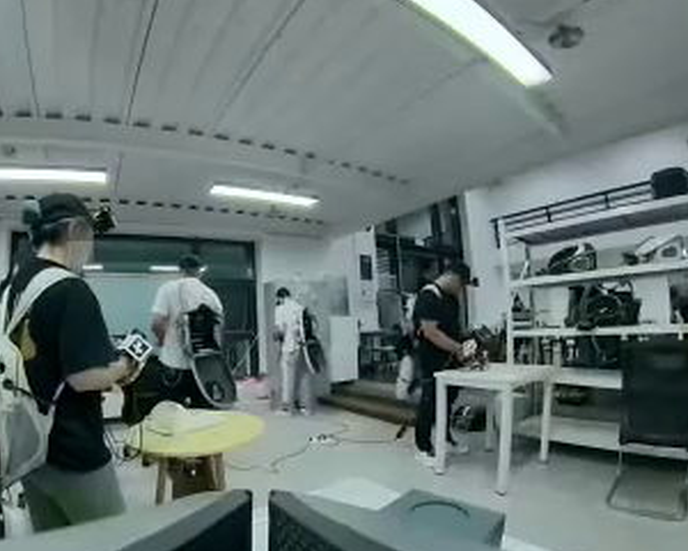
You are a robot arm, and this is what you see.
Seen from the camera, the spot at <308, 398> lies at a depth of 425.4 centimeters.
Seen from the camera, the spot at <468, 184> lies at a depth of 406.7 centimeters.
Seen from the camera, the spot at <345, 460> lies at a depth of 266.6 centimeters.
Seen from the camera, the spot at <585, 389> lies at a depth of 312.8 centimeters.
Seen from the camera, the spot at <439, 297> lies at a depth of 273.8 centimeters.
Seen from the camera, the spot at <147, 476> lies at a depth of 208.8 centimeters.
